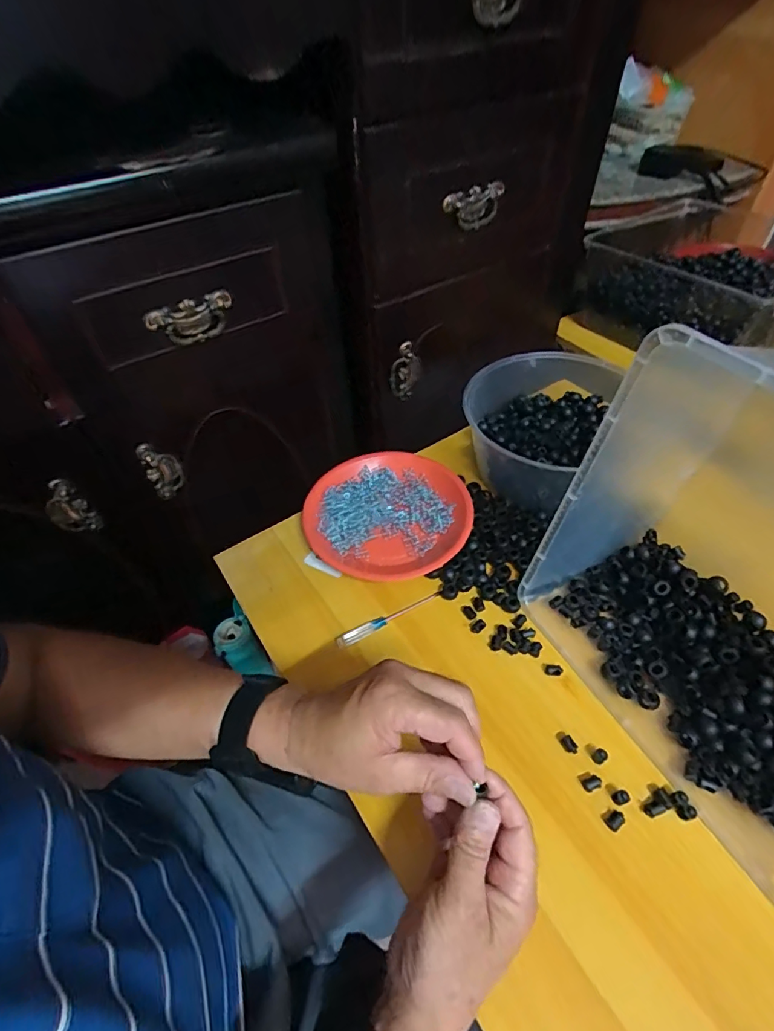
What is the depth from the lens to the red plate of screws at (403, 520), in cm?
58.3
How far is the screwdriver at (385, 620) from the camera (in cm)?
49.9
